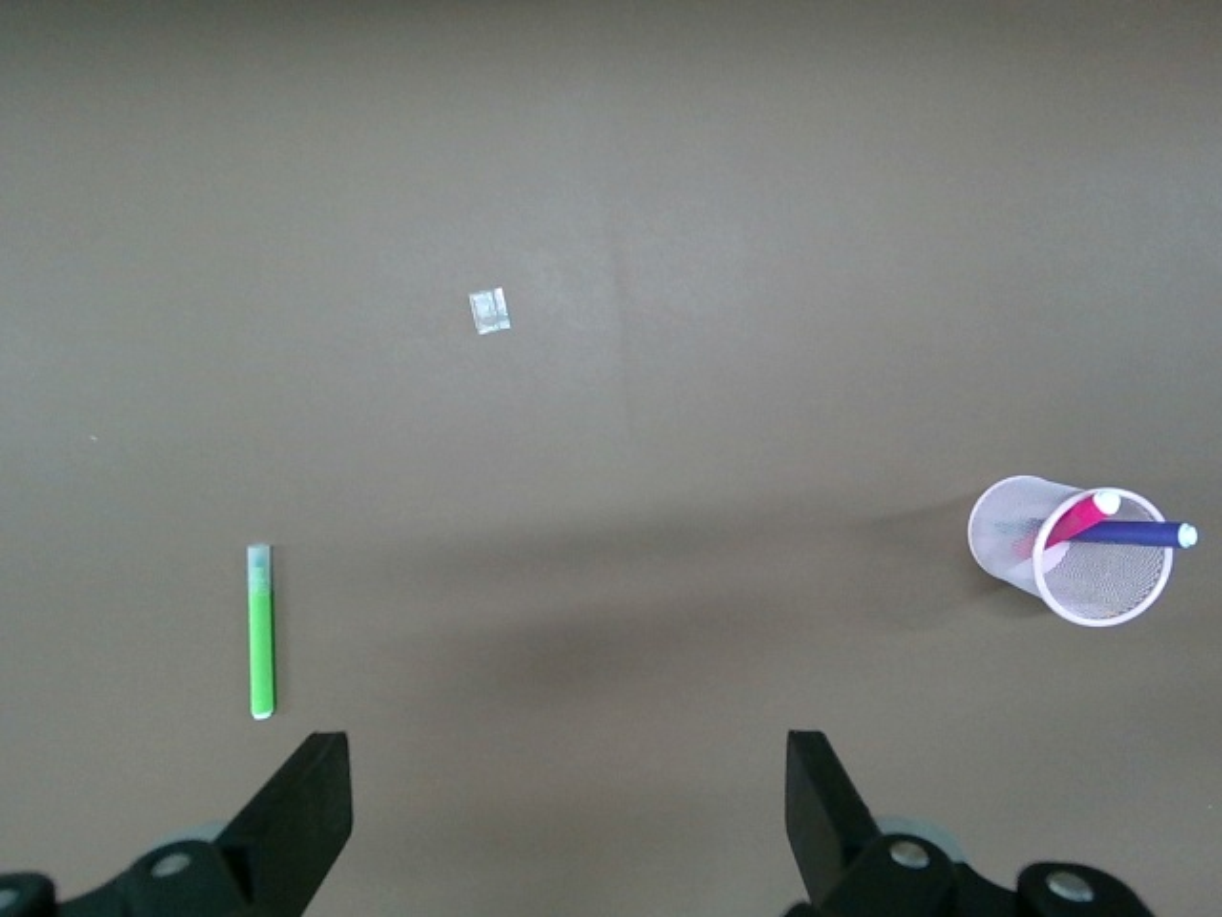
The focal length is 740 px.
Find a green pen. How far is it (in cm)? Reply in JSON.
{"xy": [260, 553], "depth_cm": 54.9}
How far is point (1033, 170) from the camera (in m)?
0.538
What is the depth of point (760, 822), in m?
0.585
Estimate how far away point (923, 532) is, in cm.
56.4
